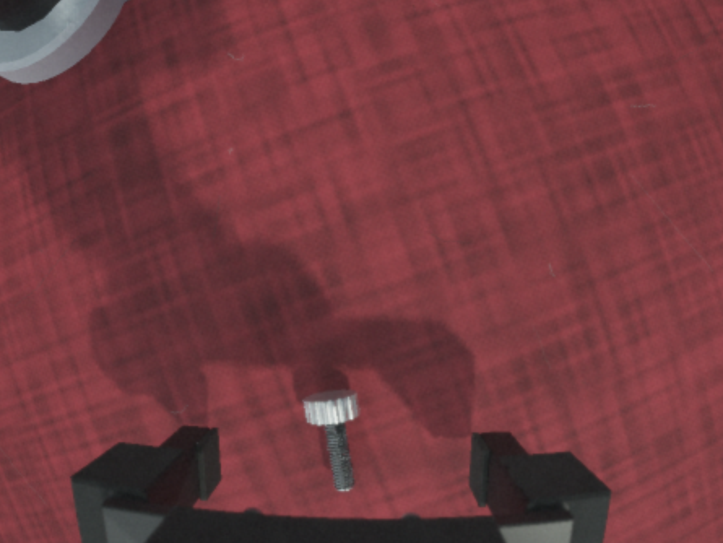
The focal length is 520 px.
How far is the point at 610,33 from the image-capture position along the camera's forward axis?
0.616ft

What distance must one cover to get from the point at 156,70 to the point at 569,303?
191mm

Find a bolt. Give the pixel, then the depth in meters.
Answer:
[333, 415], 0.170 meters

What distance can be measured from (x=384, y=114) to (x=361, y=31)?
37mm

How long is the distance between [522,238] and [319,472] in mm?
117

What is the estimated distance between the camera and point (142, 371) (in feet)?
0.63

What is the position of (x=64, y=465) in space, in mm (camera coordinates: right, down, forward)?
(-131, 86, 194)

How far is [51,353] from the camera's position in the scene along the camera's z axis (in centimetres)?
19.5

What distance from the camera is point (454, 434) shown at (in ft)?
0.61

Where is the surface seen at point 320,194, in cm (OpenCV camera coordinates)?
(-1.5, -2.9, 19.1)

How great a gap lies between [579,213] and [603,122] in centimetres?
4.0

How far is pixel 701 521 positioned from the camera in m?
0.18

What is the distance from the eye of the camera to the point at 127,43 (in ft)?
0.65

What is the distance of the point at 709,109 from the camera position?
185mm

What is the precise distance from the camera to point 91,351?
0.637 ft
